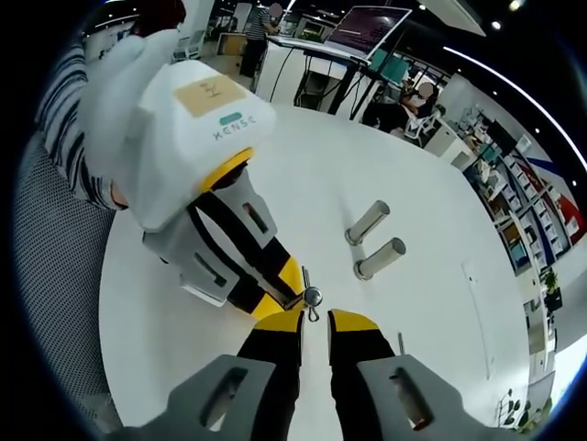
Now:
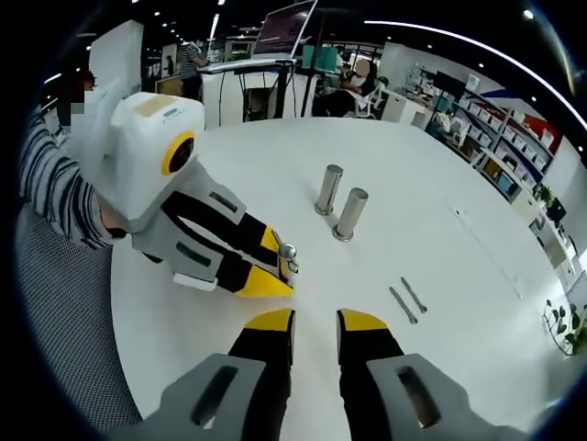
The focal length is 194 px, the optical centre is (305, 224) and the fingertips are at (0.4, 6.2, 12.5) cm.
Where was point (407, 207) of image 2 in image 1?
[430, 261]
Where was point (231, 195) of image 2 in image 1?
[266, 211]
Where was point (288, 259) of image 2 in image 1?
[309, 305]
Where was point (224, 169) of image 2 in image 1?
[265, 155]
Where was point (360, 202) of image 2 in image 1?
[395, 255]
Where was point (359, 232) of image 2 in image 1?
[379, 278]
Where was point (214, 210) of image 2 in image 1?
[242, 225]
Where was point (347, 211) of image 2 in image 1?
[379, 255]
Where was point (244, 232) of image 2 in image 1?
[266, 258]
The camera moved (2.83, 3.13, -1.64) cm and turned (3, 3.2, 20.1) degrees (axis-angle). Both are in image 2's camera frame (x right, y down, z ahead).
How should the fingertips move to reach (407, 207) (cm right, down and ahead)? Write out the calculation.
Match in image 1: (430, 261)
Lens distortion: noticeable, but triangulation still works here
Without the rotation = (430, 261) rotated by (-3, -3.2, -20.1) degrees = (423, 228)
Parallax in y = 228 - 207 = 21 px
Pixels from centre = 228 - 224 = 4 px
Depth = (focal length * move down - pixels from centre * move ahead) / parallax = (194 * 3.13 - 4 * (-1.64)) / 21 = (607.22 - (-6.56)) / 21 = 613.78 / 21 = 29.2 cm
Right of the camera ≈ 17.0 cm
Down from the camera ≈ -2.9 cm
Offset = (right, down, depth) - fingertips = (17.0, -2.9, 29.2) - (0.4, 6.2, 12.5) = (16.6, -9.1, 16.7) cm
Between the fingers? no
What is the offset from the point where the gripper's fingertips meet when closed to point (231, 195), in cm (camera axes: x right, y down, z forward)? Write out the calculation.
Match in image 1: (266, 211)
Lens distortion: small
Without the rotation = (266, 211) rotated by (-3, -3.2, -20.1) degrees = (254, 237)
Parallax in y = 237 - 195 = 42 px
Pixels from centre = 237 - 224 = 13 px
Depth = (focal length * move down - pixels from centre * move ahead) / parallax = (194 * 3.13 - 13 * (-1.64)) / 42 = (607.22 - (-21.32)) / 42 = 628.54 / 42 = 15.0 cm
Right of the camera ≈ -6.1 cm
Down from the camera ≈ -2.4 cm
Offset = (right, down, depth) - fingertips = (-6.1, -2.4, 15.0) - (0.4, 6.2, 12.5) = (-6.5, -8.6, 2.5) cm
Between the fingers? no
